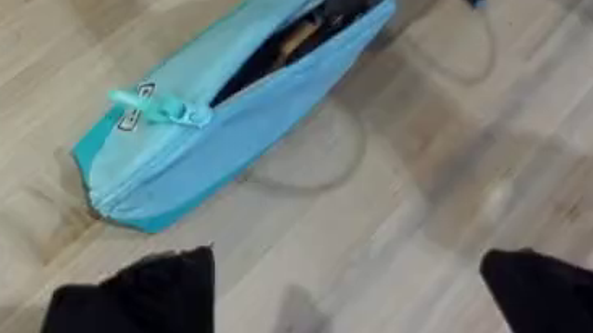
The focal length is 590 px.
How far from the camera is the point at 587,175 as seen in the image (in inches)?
20.69

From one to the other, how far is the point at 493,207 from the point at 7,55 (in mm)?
370

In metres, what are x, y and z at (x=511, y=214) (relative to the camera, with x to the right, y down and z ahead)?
(0.165, 0.038, 0.484)

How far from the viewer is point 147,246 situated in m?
0.36

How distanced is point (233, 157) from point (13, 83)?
5.96 inches

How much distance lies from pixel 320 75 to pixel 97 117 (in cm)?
14.8

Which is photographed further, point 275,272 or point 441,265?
point 441,265

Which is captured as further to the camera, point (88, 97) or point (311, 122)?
point (311, 122)

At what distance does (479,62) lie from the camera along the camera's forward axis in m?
0.52

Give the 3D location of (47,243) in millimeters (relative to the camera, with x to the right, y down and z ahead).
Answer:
(-152, 46, 342)

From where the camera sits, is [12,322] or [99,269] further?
[99,269]

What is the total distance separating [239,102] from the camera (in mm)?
313

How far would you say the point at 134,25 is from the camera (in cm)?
40.8

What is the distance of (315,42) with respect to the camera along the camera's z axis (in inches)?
16.15

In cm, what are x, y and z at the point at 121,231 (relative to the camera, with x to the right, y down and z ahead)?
(-11.1, 4.1, 36.2)

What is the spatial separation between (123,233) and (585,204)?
376mm

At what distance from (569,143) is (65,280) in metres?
0.42

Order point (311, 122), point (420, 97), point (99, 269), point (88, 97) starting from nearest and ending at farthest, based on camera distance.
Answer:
point (99, 269) < point (88, 97) < point (311, 122) < point (420, 97)

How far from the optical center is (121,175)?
30.9cm

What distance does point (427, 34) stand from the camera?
505 mm

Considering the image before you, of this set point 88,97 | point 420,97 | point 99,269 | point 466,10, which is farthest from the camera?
point 466,10

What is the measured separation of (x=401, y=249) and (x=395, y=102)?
11.5 cm

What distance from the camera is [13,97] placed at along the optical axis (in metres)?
0.36
